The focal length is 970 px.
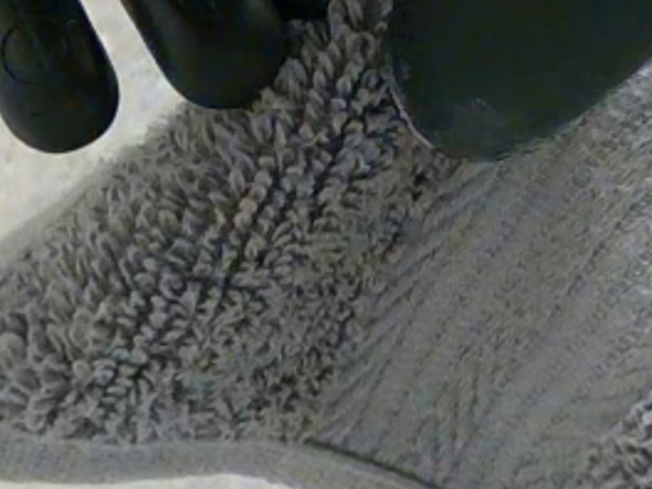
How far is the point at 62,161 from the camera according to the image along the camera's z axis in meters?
0.643

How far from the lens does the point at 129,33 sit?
0.646 metres

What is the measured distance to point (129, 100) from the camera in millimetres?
653

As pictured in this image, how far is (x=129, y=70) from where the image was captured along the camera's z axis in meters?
0.649
